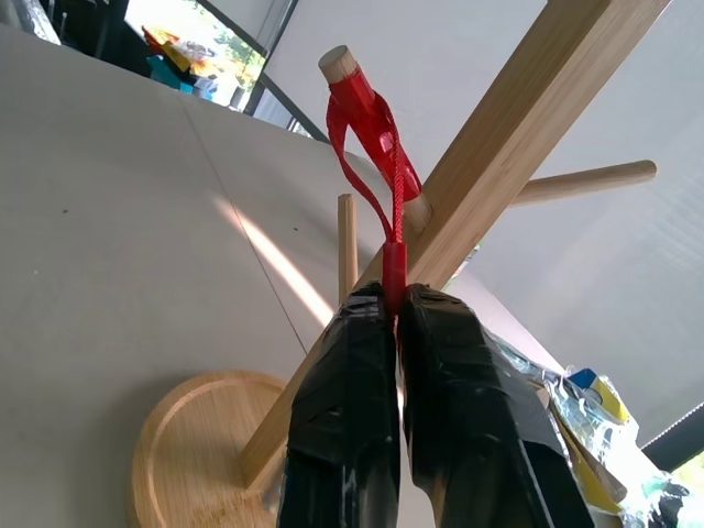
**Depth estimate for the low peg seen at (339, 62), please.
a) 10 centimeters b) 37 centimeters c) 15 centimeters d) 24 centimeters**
a) 10 centimeters

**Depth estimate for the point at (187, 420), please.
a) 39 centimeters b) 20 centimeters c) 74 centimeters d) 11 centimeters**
b) 20 centimeters

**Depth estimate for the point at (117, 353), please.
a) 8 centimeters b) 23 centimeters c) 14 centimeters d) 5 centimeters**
b) 23 centimeters

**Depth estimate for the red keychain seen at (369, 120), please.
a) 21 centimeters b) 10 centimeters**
b) 10 centimeters

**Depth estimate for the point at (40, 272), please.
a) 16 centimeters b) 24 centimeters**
b) 24 centimeters

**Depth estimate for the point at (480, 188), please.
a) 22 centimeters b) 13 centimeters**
b) 13 centimeters

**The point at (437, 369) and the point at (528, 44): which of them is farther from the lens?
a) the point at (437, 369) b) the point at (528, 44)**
b) the point at (528, 44)

